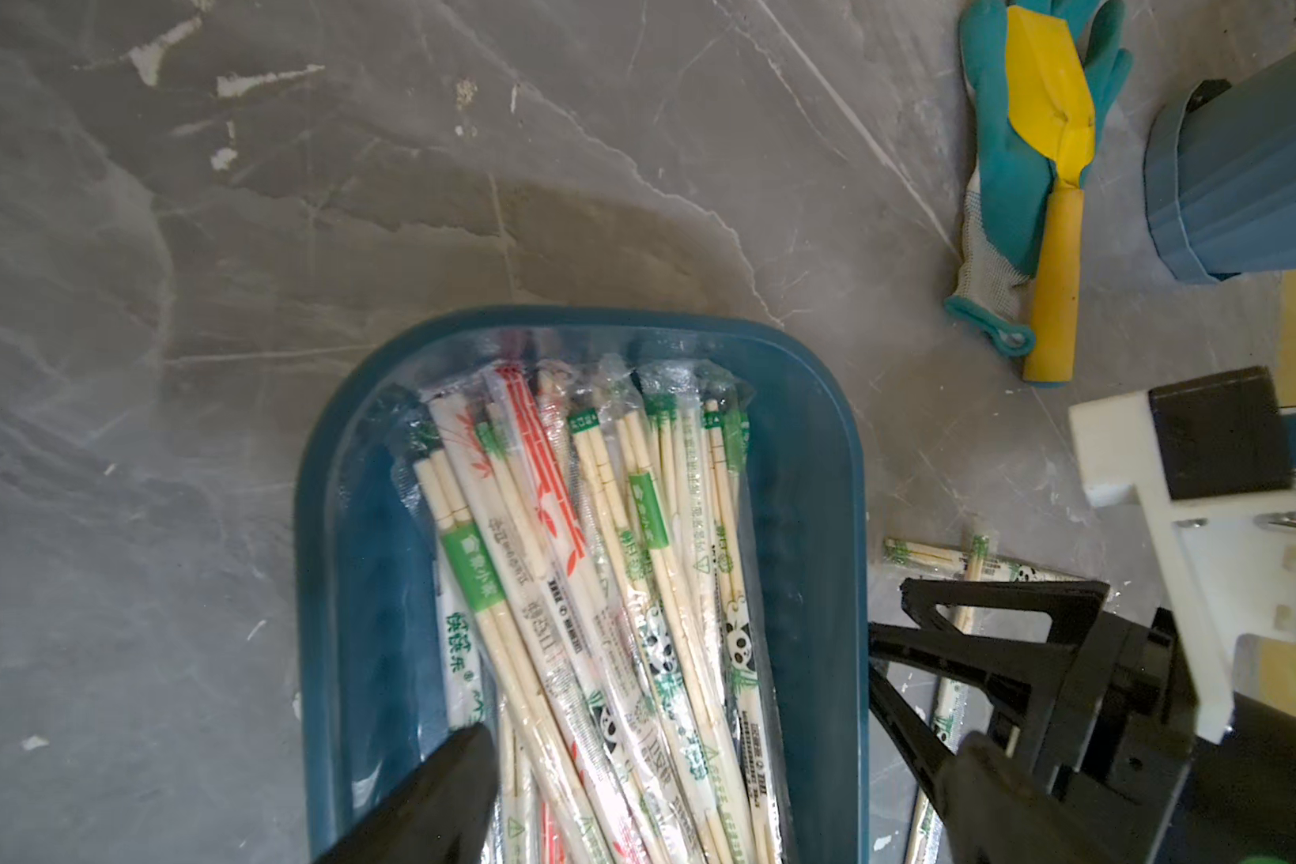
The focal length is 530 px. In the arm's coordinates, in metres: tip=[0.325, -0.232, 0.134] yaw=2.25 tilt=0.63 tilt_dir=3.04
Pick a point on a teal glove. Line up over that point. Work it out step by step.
Teal glove: pixel (1007, 165)
Going straight down, the gripper lands at: (574, 607)
Offset right in the picture ~ 0.236 m
Offset up in the picture ~ 0.192 m
Picture right, in the arm's axes = (cos(yaw), sin(yaw)) = (cos(2.25), sin(2.25)) = (-0.628, 0.778)
Picture up, in the arm's axes = (-sin(yaw), cos(yaw)) = (-0.778, -0.628)
Move = offset right * picture right + offset up * picture up = 0.236 * (-0.628, 0.778) + 0.192 * (-0.778, -0.628) = (-0.298, 0.063) m
New position = tip + move = (0.325, -0.232) + (-0.298, 0.063) = (0.027, -0.169) m
Distance to move = sqrt((-0.298)**2 + 0.063**2) = 0.305 m
Lined up before moving (within 0.02 m)? 0.305 >= 0.02, so no
